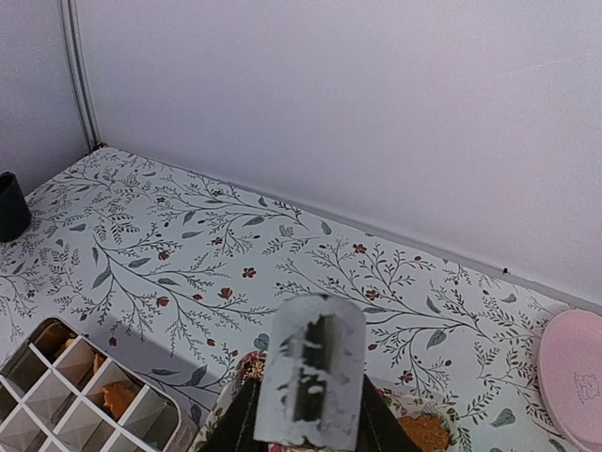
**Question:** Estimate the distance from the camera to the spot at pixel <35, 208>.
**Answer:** 44.5 cm

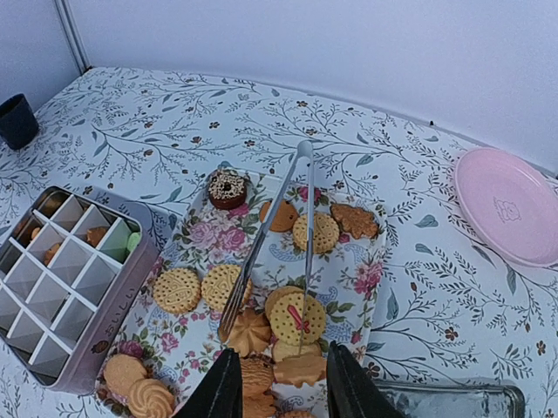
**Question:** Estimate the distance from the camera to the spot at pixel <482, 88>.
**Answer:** 37.3 cm

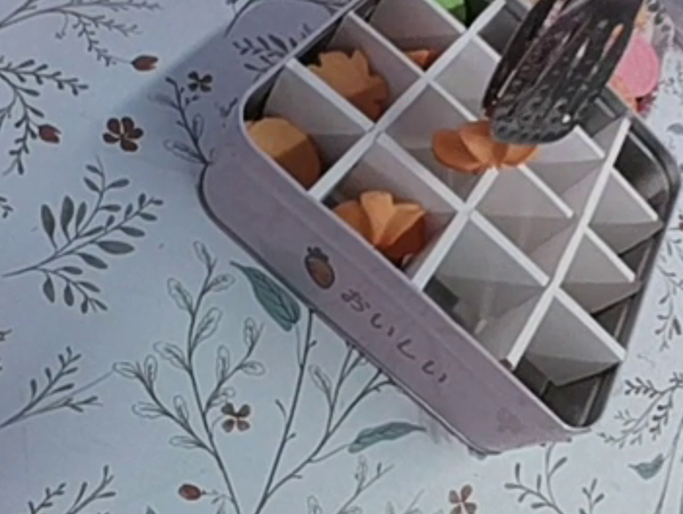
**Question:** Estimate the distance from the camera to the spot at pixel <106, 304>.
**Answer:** 23.4 cm

